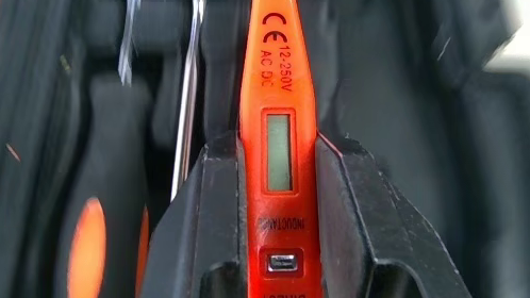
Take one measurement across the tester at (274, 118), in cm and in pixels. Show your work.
Real span ~ 1.7 cm
Endpoints: (240, 119), (315, 117)
Apparent span = sqrt((315 - 240)**2 + (119 - 117)**2) = 75 px
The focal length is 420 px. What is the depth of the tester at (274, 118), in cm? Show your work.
Distance from the camera = focal length * real span / apparent span = 420 * 1.7 / 75 = 9.5 cm
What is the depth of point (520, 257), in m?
0.105
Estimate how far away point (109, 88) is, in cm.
13.2
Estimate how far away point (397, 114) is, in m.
0.140
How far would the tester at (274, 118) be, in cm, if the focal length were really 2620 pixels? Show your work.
Distance from the camera = focal length * real span / apparent span = 2620 * 1.7 / 75 = 59.4 cm
